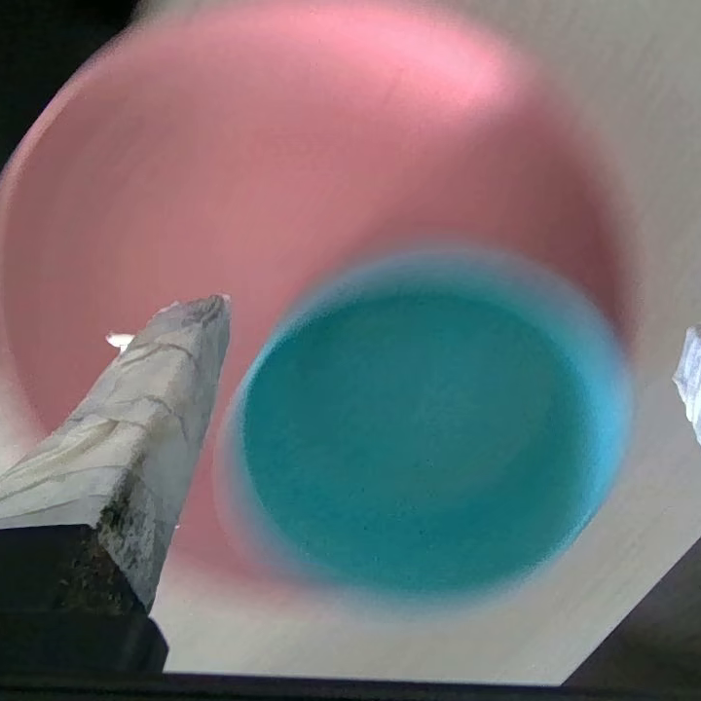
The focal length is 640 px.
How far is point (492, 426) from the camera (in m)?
0.236
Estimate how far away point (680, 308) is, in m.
0.235
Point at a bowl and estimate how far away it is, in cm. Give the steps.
Location: (425, 439)
Opposite edges: (429, 255), (429, 598)
Apparent span = 598 - 255 = 343 px
True span ≈ 11.4 cm
Depth = focal length · true span / apparent span = 640 · 11.4 / 343 = 21.3 cm
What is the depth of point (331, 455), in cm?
23.0
